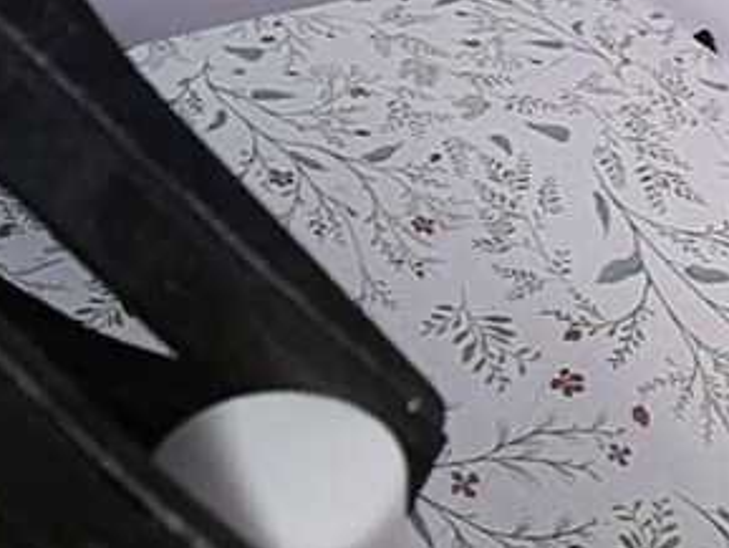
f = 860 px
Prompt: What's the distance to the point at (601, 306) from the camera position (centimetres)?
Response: The depth is 44.5 cm.

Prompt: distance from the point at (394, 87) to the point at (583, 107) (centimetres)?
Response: Straight line: 13.3 cm.

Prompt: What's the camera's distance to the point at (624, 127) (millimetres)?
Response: Approximately 565 mm.

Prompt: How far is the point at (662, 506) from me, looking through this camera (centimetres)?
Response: It's roughly 36.0 cm from the lens.

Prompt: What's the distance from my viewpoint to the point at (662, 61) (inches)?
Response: Depth: 25.1 in.

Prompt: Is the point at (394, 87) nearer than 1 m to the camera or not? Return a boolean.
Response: true

